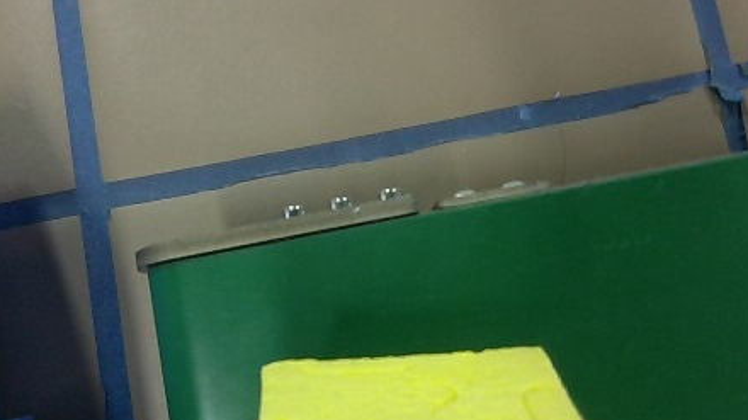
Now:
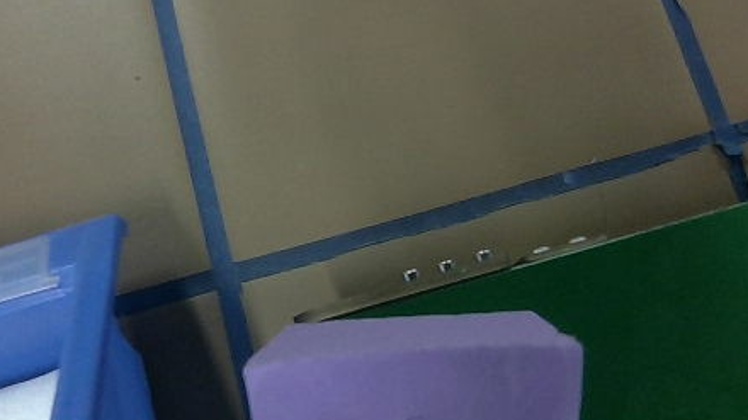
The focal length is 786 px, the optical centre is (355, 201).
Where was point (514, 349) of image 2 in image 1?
moved
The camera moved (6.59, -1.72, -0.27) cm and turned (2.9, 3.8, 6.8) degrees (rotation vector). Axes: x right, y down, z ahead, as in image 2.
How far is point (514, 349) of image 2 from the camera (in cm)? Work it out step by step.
Same point in image 1: it moved, so can't triangulate
Estimated depth ≈ 13.6 cm
